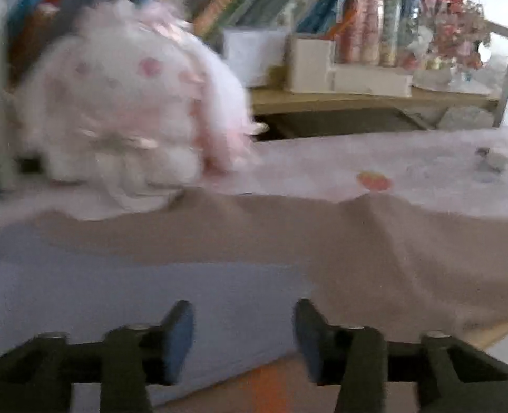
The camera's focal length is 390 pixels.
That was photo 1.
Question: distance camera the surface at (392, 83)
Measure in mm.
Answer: 512

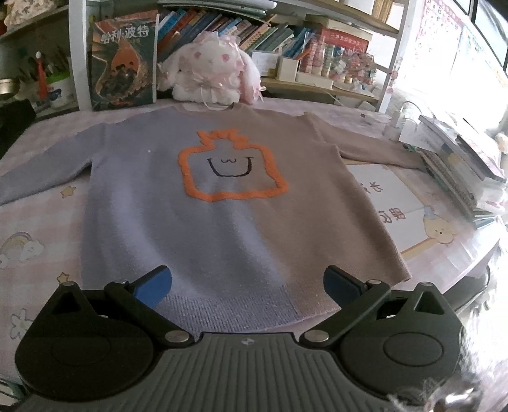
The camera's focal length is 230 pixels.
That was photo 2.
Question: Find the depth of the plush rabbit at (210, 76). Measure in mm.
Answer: 456

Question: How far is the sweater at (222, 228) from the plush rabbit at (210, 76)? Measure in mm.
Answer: 380

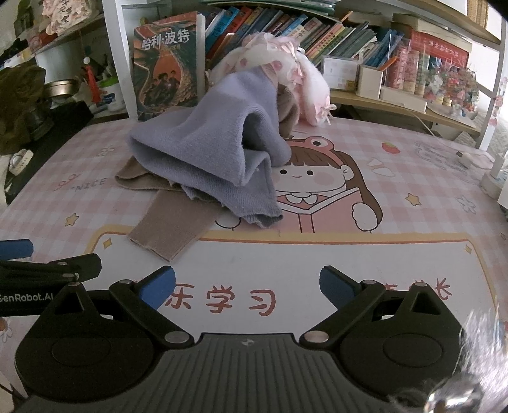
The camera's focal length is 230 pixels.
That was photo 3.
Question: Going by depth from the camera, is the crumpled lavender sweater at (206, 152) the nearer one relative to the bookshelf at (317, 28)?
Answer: Yep

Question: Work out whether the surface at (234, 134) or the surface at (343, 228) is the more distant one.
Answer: surface at (343, 228)

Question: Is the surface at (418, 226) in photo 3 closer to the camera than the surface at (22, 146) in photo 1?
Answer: Yep

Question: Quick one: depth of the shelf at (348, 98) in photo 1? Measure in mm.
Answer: 496

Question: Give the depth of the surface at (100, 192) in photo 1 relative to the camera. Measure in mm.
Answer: 358

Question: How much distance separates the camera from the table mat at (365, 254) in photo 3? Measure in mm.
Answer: 221

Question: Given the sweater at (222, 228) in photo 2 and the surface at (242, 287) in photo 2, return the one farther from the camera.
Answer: sweater at (222, 228) in photo 2

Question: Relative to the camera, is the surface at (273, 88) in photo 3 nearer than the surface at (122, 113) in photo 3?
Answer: Yep

